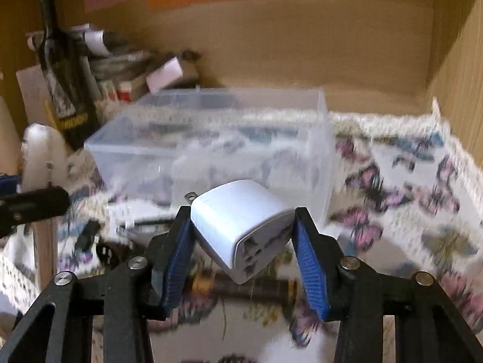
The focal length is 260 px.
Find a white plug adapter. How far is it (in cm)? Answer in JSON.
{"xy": [243, 225], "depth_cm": 9.7}
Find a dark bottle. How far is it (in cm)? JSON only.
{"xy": [61, 75], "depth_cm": 32.6}
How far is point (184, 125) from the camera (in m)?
0.419
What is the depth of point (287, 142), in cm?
36.1
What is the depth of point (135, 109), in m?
0.336
